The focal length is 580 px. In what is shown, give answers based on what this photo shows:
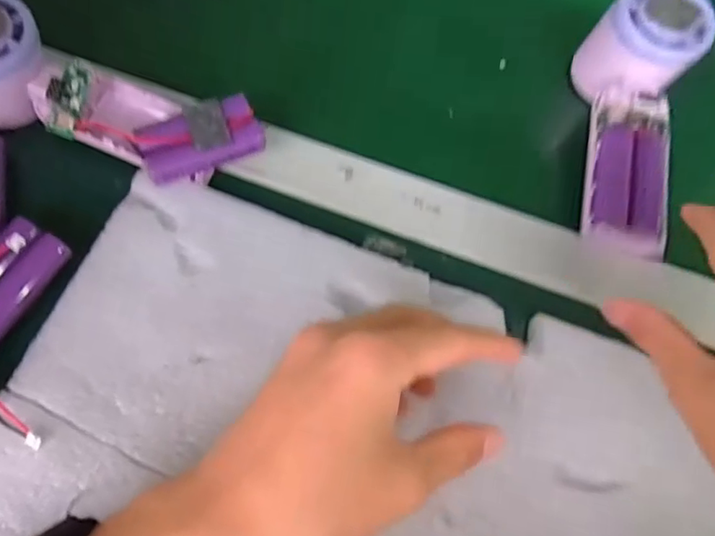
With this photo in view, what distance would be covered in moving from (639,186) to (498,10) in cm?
20.6

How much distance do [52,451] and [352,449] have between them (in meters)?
0.14

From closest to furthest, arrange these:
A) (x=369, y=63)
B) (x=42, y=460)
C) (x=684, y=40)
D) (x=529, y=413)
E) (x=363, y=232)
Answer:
(x=42, y=460) < (x=529, y=413) < (x=363, y=232) < (x=684, y=40) < (x=369, y=63)

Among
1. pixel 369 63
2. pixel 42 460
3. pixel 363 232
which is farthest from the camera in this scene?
pixel 369 63

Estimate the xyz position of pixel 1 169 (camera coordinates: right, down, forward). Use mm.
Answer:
(-199, -56, 296)

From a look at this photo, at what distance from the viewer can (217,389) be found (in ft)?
0.88

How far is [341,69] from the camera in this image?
468mm

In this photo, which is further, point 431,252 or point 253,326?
point 431,252

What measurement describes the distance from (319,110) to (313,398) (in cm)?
31.8

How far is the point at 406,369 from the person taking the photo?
209 millimetres

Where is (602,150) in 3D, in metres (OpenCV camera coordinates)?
(0.137, -0.067, 0.369)

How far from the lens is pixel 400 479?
0.21 m

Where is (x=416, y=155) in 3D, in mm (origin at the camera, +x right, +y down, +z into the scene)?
(45, -92, 497)

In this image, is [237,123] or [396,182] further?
[396,182]

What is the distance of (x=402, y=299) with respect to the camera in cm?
30.9

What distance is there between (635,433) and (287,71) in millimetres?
328

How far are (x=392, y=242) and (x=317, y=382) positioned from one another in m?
0.15

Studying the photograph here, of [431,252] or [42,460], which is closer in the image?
[42,460]

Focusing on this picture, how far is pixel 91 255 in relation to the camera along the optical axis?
28.4 cm

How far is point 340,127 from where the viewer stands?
0.48 metres

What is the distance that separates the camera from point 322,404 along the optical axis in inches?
7.79

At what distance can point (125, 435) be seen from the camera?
0.812 ft
